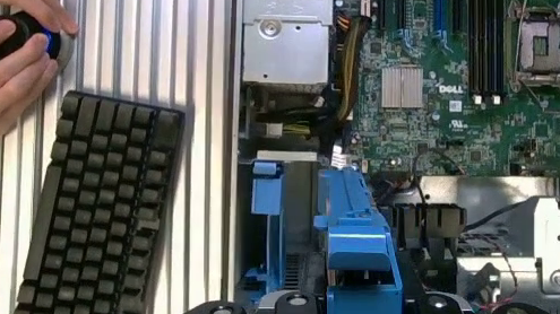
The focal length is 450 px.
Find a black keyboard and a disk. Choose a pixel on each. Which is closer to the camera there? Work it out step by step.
Black keyboard: at (97, 226), depth ~ 44.7 cm
Disk: at (356, 252), depth ~ 11.2 cm
Depths: 11.2 < 44.7
Closer: disk
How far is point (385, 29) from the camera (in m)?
0.480
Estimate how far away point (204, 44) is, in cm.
49.3
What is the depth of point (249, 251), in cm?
36.2
